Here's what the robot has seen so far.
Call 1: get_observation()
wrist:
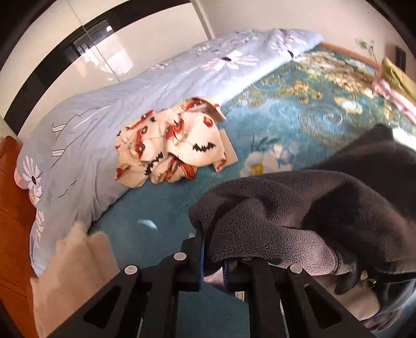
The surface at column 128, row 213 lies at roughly 325 mm from the camera.
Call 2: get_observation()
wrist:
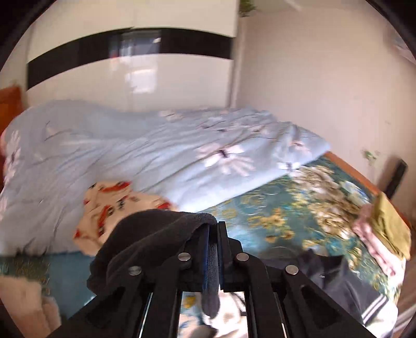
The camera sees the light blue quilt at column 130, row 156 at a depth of 537 mm.
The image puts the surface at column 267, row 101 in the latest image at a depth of 2298 mm.
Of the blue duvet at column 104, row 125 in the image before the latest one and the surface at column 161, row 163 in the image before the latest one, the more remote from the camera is the blue duvet at column 104, row 125 in the image before the latest one.
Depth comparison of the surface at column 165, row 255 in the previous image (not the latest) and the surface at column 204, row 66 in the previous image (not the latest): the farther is the surface at column 204, row 66 in the previous image (not the latest).
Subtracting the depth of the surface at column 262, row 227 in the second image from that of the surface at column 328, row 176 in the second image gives 239 mm.
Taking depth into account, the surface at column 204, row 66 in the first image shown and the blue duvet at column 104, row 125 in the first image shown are 464 mm apart.
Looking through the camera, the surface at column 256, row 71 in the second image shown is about 2232 mm away.
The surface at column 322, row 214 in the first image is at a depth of 117 mm.
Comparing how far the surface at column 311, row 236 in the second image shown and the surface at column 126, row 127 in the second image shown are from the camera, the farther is the surface at column 126, row 127 in the second image shown.
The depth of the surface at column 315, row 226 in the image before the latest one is 120 mm.
